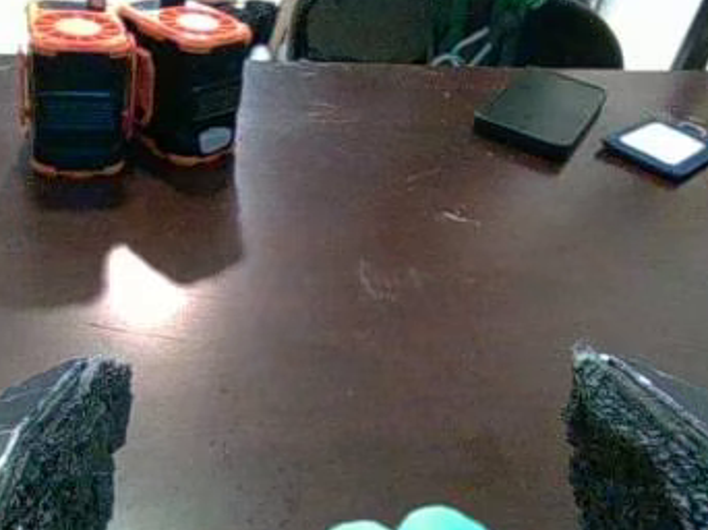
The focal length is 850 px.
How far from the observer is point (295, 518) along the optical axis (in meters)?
0.317

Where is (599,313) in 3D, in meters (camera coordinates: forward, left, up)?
(0.488, -0.136, -0.027)

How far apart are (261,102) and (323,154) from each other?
0.092 metres

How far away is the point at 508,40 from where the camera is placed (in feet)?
3.404

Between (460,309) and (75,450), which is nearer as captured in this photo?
(75,450)

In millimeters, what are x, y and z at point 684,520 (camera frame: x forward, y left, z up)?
(83, -31, -24)

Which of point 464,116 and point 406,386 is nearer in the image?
point 406,386

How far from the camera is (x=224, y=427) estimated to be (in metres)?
0.351

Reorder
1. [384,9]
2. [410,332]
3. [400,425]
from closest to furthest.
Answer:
[400,425] → [410,332] → [384,9]

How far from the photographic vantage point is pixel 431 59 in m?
1.075

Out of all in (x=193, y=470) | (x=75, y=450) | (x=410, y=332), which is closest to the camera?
(x=75, y=450)

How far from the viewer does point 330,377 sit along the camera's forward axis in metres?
0.392

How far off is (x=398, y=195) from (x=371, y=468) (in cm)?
25.3

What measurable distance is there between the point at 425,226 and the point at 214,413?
224mm

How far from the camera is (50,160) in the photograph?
0.487 meters

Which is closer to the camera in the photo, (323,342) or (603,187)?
(323,342)

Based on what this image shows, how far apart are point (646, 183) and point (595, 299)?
0.630ft

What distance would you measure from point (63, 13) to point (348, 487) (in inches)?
13.19

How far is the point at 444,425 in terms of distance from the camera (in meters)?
0.380

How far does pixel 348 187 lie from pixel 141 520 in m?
0.309

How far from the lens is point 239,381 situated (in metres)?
0.378

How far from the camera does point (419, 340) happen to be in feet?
1.420

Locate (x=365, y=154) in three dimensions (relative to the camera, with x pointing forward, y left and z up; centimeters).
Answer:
(60.8, -0.8, 8.0)
